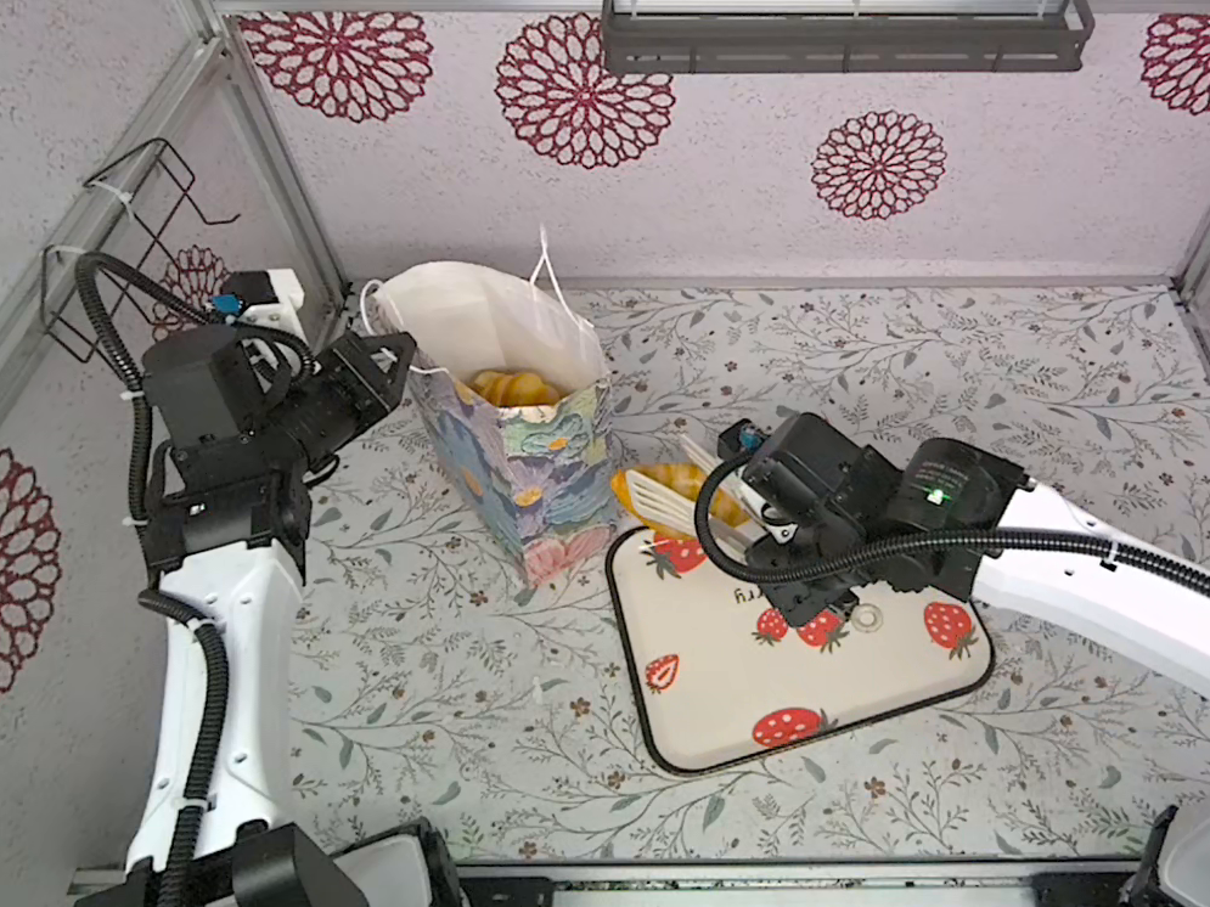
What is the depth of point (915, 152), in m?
1.136
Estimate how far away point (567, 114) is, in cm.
108.4
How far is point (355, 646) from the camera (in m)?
0.919
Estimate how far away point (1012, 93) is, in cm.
106.8
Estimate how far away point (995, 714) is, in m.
0.875
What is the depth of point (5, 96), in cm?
70.7
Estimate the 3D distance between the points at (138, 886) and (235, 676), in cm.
9.9
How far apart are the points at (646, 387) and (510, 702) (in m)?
0.408
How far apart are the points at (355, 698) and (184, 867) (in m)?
0.523
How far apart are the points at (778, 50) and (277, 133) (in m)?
0.610
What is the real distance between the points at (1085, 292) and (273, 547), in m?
1.065
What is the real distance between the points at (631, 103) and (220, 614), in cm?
75.7
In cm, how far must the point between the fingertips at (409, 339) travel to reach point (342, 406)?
11.2
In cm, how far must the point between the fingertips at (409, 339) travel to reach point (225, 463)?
21.6
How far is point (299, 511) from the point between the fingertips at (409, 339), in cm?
22.3
